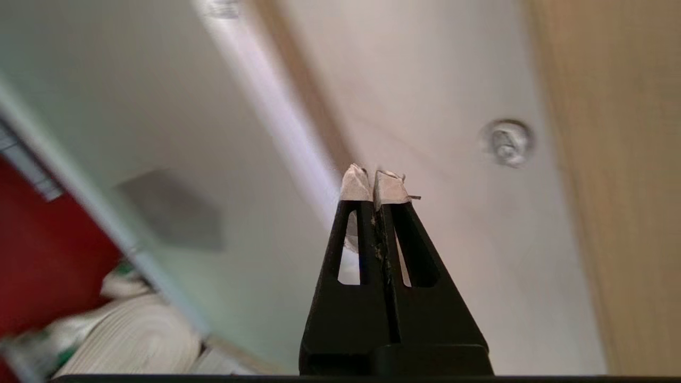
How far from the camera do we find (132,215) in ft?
1.922

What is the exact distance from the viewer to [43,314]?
0.620 m

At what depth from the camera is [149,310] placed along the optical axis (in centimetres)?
64.7

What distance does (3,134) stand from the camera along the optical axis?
55.0 centimetres

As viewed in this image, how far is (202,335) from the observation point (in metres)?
0.698

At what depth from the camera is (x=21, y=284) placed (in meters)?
0.605

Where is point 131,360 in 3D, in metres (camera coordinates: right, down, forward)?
(-0.382, 0.304, 0.612)

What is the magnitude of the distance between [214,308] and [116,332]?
0.169 metres

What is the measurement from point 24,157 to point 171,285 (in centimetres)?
33.1

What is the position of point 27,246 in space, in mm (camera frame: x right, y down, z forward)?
(-578, 99, 620)

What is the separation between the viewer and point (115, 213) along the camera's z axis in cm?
58.7

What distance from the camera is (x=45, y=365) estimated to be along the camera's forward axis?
536 mm

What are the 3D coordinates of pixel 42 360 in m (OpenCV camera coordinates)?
(-0.472, 0.265, 0.532)

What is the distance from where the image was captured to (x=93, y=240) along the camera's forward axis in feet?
2.300
